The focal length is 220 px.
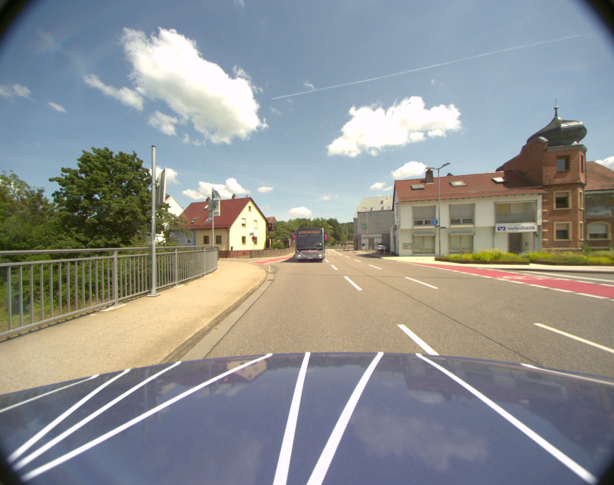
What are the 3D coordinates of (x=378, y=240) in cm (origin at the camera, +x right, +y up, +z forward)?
(1496, 87, 4576)

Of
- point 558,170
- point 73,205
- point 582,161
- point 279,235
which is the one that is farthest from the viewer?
point 279,235

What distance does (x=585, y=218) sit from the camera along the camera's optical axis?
2011 centimetres

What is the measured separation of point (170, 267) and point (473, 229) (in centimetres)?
2597

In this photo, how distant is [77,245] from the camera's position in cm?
1801

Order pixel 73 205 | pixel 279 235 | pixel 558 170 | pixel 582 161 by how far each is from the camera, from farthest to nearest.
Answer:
1. pixel 279 235
2. pixel 558 170
3. pixel 582 161
4. pixel 73 205

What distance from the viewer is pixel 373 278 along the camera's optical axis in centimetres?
998

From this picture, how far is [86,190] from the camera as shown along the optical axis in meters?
18.2

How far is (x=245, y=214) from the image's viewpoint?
3290 centimetres

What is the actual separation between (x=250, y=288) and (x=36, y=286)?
481 centimetres

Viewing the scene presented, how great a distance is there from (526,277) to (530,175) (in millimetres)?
18965

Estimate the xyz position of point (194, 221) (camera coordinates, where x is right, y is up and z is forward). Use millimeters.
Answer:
(-17725, 3664, 33543)

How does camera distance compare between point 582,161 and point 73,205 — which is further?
point 582,161

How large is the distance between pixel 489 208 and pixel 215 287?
1001 inches

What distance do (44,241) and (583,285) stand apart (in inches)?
1547

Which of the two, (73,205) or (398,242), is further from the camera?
(398,242)

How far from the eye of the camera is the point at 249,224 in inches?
1333

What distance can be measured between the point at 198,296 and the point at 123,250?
1895cm

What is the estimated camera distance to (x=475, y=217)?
70.3ft

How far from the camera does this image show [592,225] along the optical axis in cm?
2013

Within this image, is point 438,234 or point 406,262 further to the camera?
point 438,234

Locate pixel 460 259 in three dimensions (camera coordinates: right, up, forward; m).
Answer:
(11.07, -1.05, 15.67)

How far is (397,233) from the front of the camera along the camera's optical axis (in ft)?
87.1
